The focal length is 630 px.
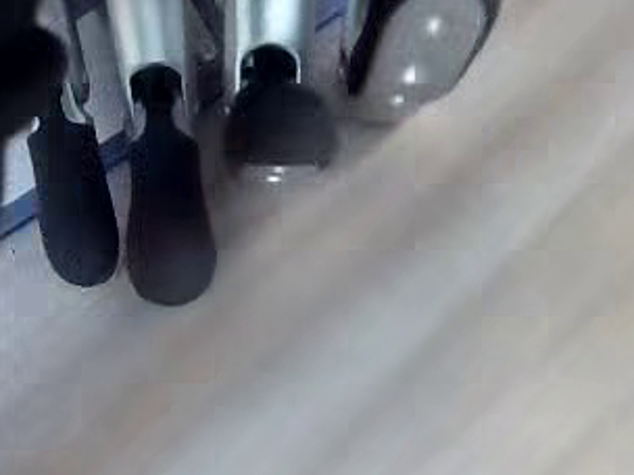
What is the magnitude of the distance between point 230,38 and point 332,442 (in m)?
0.083

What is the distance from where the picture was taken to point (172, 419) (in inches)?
3.71

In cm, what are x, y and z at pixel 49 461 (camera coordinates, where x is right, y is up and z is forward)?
(-4.2, -3.6, 9.4)

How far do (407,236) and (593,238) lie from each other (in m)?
0.025

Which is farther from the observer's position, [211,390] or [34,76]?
[211,390]

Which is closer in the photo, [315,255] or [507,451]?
[507,451]

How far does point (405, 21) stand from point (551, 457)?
0.063 metres

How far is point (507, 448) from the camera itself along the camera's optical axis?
84mm

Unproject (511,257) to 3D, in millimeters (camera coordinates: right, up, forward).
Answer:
(28, -3, 100)

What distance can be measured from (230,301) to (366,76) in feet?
0.146

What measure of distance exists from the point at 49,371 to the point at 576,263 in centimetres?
8.5

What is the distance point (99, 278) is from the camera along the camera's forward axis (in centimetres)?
11.7

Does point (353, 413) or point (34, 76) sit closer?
point (34, 76)

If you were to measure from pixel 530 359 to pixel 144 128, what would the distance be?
0.082 metres

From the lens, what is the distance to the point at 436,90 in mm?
110

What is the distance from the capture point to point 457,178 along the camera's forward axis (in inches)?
4.36

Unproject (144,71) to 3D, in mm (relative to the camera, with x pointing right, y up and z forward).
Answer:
(-37, 36, 133)

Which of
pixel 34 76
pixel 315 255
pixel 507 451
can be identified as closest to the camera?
pixel 34 76

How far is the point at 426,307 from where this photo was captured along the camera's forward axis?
0.098m

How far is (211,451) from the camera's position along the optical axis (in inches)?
3.55

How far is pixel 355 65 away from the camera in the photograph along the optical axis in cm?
11.1

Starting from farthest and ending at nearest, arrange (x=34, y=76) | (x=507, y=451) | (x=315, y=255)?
(x=315, y=255) → (x=507, y=451) → (x=34, y=76)

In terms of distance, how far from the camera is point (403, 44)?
102 mm
